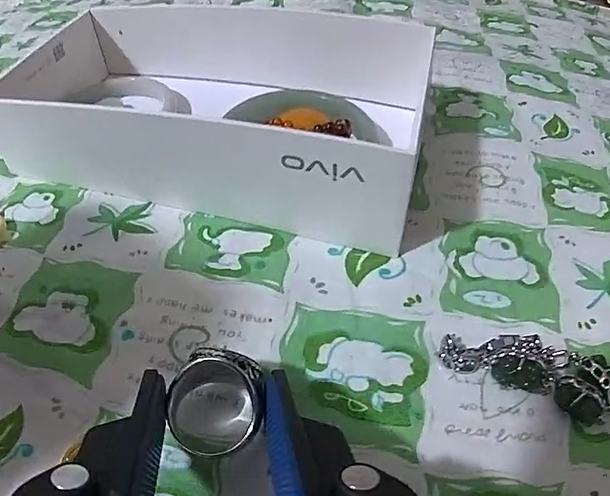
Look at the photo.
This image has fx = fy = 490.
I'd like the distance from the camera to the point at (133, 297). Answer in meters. 0.152m
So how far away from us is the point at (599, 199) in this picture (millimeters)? 184mm
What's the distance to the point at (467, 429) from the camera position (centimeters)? 12.3cm
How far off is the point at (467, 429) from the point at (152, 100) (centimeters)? 21.1cm
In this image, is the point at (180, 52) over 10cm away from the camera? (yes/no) yes
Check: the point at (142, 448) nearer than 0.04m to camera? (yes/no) no
